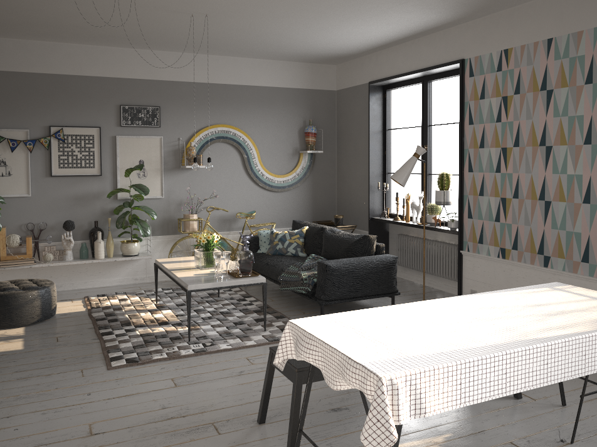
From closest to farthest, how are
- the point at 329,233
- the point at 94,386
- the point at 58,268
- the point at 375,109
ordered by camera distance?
the point at 94,386 → the point at 329,233 → the point at 58,268 → the point at 375,109

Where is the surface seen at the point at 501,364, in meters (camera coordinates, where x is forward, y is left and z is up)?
(2.24, -0.81, -0.56)

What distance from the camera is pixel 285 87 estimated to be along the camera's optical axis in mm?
7854

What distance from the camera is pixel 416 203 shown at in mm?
6759

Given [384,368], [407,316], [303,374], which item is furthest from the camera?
[303,374]

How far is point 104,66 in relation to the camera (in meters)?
6.80

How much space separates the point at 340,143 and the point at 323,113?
51 centimetres

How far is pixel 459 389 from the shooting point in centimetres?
216

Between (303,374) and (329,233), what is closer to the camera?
(303,374)

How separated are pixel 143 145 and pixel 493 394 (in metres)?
5.82

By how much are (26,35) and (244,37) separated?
96.9 inches

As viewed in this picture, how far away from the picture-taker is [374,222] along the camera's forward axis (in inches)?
297

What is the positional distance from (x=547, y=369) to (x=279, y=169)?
5.90 meters

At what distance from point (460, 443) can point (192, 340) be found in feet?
8.19

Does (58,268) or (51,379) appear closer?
(51,379)

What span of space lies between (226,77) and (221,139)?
846 mm

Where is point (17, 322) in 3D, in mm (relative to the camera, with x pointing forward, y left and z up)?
(5297, 2635, -926)

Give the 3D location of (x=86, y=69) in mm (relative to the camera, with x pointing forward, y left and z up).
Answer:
(6720, 2592, 1885)

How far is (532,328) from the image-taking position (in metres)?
2.55

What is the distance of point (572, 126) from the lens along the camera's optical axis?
15.1ft

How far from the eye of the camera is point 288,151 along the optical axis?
314 inches

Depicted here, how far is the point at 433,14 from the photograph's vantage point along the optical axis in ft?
17.4
